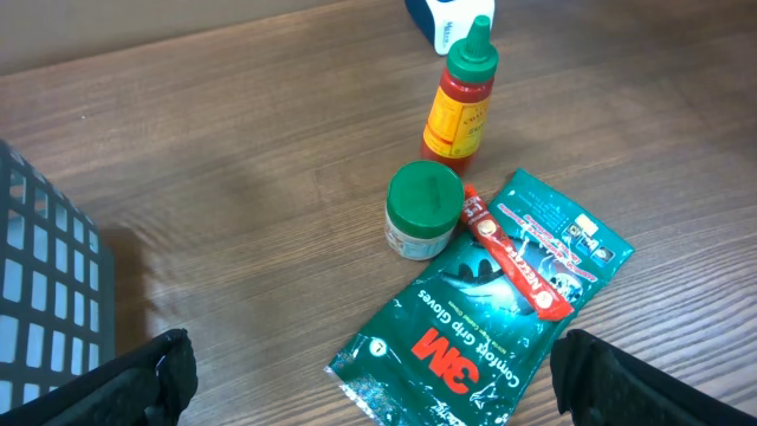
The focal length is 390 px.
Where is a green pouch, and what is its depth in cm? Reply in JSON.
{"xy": [438, 365], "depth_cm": 32.6}
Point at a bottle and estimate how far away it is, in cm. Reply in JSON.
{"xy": [451, 142], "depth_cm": 36.8}
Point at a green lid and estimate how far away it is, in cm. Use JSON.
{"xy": [424, 200], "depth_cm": 32.4}
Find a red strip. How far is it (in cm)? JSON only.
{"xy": [548, 302], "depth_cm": 34.7}
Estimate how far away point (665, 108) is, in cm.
48.0
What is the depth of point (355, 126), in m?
0.465
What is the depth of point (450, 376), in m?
0.321
